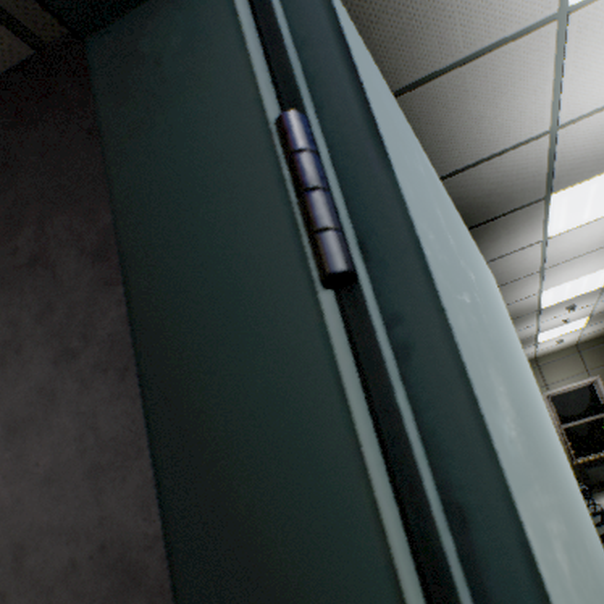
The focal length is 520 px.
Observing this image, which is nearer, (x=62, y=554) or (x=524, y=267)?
(x=62, y=554)

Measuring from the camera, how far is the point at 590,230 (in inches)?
202

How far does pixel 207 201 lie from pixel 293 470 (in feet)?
0.92

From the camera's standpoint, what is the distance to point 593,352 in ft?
38.0

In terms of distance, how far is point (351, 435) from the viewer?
42cm

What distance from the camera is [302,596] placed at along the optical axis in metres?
0.40

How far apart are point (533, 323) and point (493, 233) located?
461 centimetres

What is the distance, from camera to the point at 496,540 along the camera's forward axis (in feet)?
1.33

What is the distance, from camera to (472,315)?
0.66 metres

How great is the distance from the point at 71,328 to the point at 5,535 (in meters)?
0.62

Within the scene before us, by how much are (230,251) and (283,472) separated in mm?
216

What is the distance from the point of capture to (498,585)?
397 millimetres

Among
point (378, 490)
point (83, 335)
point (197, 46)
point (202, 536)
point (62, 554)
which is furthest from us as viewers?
point (83, 335)

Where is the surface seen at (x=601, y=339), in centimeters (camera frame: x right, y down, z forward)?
(713, 91, 1159)

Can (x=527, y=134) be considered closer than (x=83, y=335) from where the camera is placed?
No

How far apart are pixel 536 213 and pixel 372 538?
464 centimetres

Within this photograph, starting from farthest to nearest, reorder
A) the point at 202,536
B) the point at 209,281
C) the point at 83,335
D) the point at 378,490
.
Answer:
1. the point at 83,335
2. the point at 209,281
3. the point at 202,536
4. the point at 378,490

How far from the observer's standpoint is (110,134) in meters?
0.62

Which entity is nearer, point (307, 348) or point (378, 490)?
point (378, 490)

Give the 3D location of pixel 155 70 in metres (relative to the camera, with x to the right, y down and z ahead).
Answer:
(-0.16, -0.26, 0.62)

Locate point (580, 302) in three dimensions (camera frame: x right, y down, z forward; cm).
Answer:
(453, 2, 797)

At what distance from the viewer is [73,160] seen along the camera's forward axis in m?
1.85

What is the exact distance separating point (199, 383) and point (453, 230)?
0.61m
